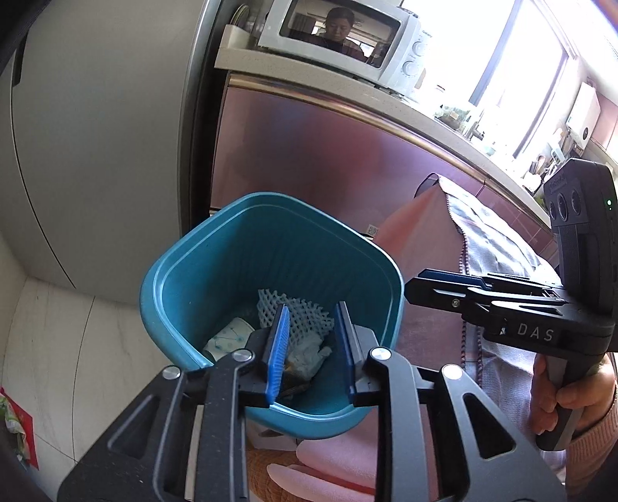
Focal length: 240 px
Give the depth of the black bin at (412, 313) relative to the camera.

not in this picture

